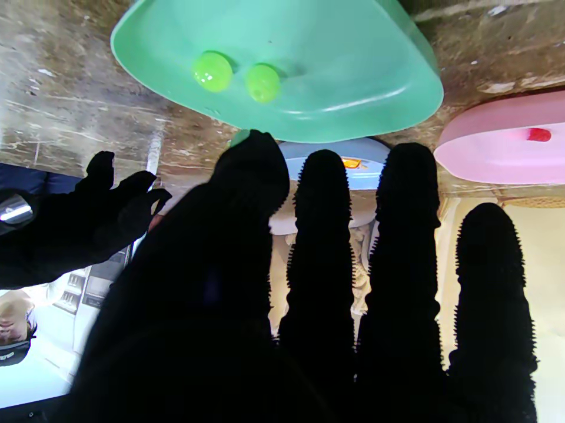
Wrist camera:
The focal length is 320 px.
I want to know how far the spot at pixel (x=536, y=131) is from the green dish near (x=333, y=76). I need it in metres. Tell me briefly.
That's roughly 0.143 metres.
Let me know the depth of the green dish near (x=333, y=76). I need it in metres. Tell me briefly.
Around 0.176 metres.
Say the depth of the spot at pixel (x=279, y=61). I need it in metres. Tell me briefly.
0.174 metres, roughly.
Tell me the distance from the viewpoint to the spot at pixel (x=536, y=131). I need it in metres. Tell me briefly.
It's about 0.202 metres away.
